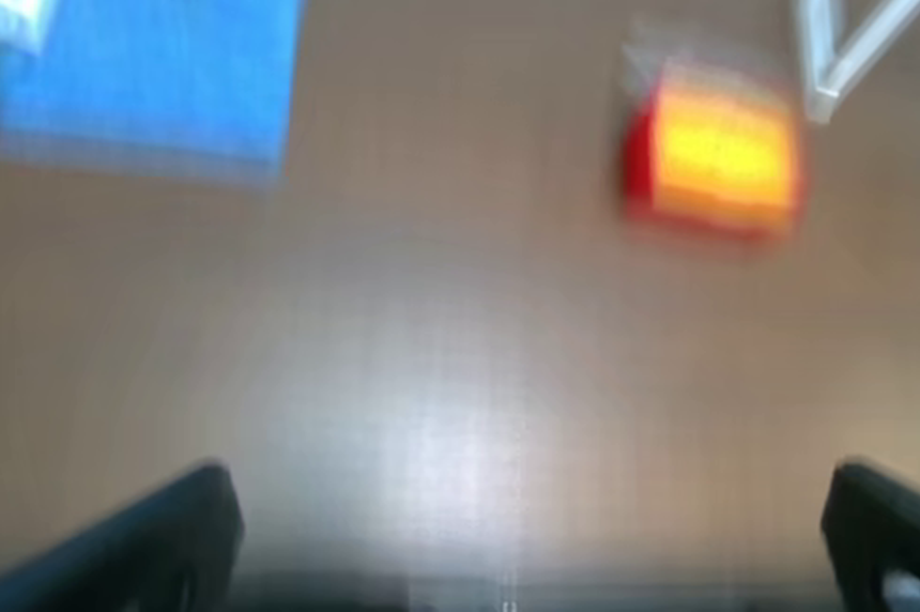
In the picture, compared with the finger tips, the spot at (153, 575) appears lower.
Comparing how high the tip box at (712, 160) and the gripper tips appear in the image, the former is higher.
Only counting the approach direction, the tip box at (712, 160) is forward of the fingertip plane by 37 centimetres.
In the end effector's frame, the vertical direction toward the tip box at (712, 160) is down.
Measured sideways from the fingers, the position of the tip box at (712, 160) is 12 centimetres to the right.
